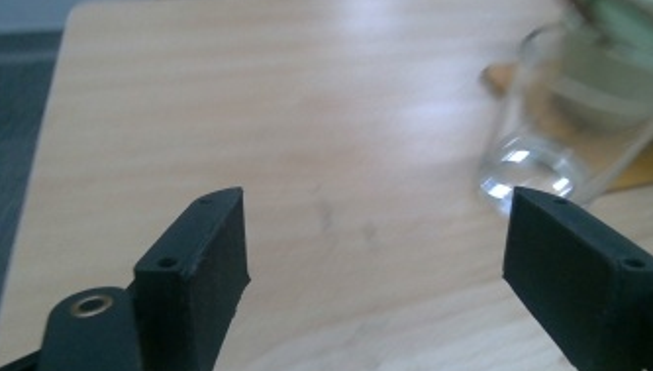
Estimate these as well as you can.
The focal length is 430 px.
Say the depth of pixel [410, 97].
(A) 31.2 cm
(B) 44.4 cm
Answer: (A) 31.2 cm
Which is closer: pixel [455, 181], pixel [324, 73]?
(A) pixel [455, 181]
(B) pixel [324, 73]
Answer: (A) pixel [455, 181]
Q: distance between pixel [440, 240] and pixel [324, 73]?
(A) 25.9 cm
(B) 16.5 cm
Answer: (B) 16.5 cm
